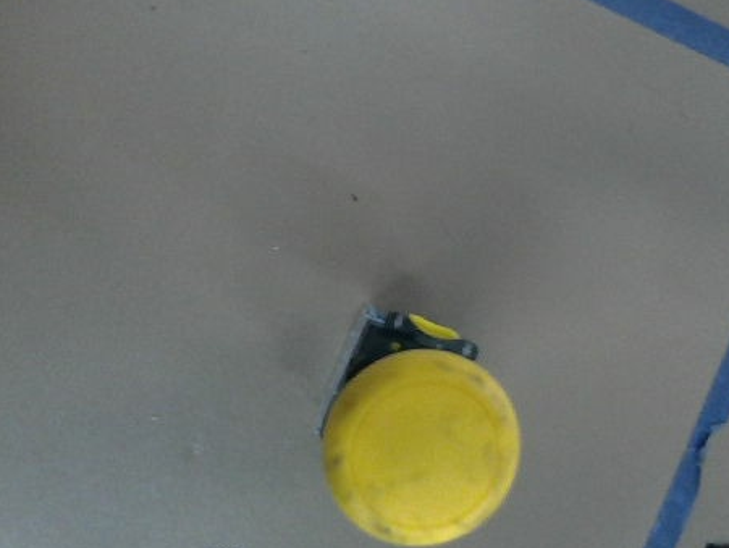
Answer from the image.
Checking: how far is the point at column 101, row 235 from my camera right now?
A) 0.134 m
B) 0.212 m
B
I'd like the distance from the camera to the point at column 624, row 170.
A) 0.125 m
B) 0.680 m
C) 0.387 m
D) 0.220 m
D
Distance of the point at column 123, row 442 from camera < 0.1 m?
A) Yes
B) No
B
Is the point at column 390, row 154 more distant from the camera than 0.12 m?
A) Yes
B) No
A
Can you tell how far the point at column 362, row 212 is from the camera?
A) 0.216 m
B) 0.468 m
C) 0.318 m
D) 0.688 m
A
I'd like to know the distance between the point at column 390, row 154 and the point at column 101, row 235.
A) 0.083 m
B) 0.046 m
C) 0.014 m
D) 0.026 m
A
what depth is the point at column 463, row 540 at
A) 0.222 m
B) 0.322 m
A
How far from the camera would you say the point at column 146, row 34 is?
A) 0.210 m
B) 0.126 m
A
